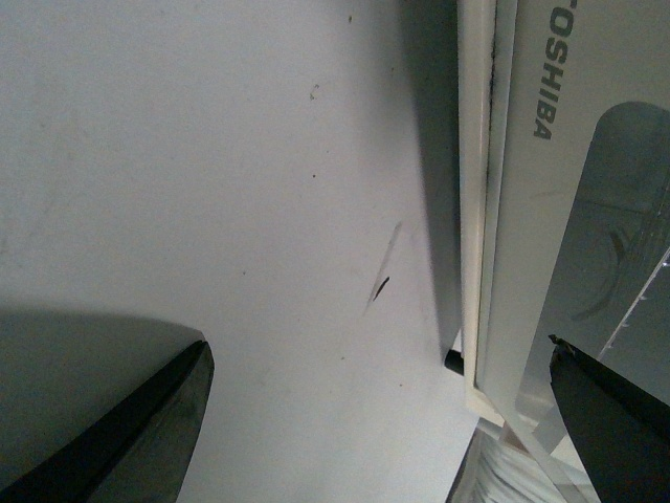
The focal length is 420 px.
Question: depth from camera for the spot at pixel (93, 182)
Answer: Roughly 0.069 m from the viewpoint.

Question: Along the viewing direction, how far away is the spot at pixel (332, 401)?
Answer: It's 0.176 m away.

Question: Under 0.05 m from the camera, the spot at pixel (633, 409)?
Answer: No

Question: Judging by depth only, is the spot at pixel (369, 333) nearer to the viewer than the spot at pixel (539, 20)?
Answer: No

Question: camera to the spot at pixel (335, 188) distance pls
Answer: Around 0.123 m.

